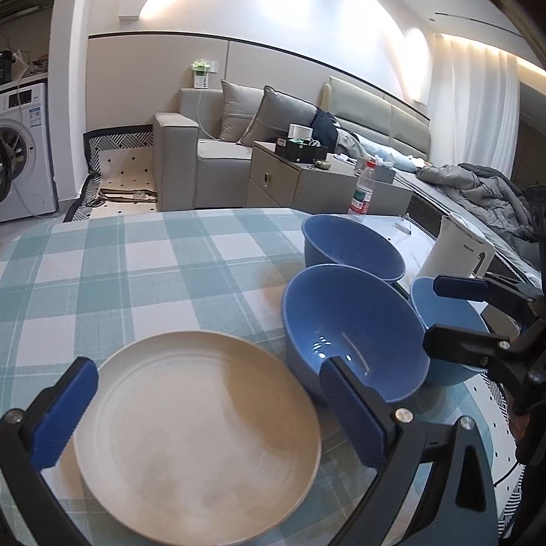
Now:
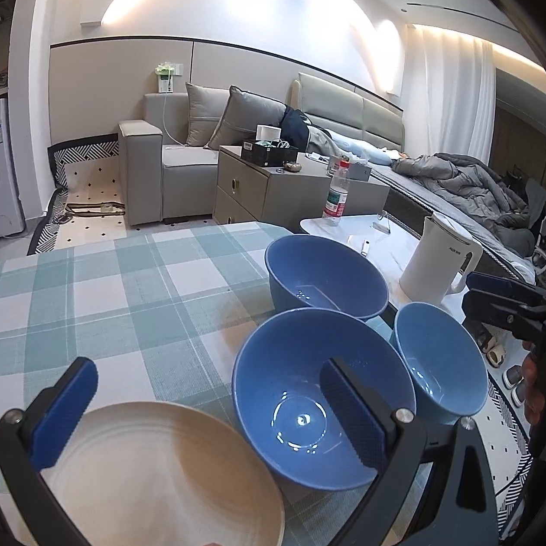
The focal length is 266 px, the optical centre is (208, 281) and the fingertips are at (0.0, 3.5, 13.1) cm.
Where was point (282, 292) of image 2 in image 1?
[316, 256]
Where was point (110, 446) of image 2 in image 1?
[161, 374]
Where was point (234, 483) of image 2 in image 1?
[276, 412]
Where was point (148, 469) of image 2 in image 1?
[197, 396]
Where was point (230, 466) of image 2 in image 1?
[273, 395]
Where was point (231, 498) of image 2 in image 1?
[273, 426]
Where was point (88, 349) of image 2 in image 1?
[140, 296]
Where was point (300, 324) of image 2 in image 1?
[333, 277]
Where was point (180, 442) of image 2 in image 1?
[228, 372]
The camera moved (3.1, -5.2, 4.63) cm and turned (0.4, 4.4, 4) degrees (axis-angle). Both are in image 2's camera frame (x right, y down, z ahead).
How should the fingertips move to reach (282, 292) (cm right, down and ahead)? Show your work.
Same point in image 1: (316, 256)
Lens distortion: too large to triangulate
Estimated depth ≈ 27.9 cm
Right of the camera ≈ 7.9 cm
Down from the camera ≈ 1.3 cm
From the fingertips = (right, down, depth) - fingertips = (7.9, 1.3, 27.9) - (0.0, 3.5, 13.1) = (7.9, -2.2, 14.8) cm
Between the fingers? no
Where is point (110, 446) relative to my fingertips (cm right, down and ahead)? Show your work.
Same point in image 1: (161, 374)
Lens distortion: too large to triangulate
Estimated depth ≈ 19.3 cm
Right of the camera ≈ -8.8 cm
Down from the camera ≈ 14.9 cm
From the fingertips = (right, down, depth) - fingertips = (-8.8, 14.9, 19.3) - (0.0, 3.5, 13.1) = (-8.8, 11.4, 6.2) cm
Between the fingers? no
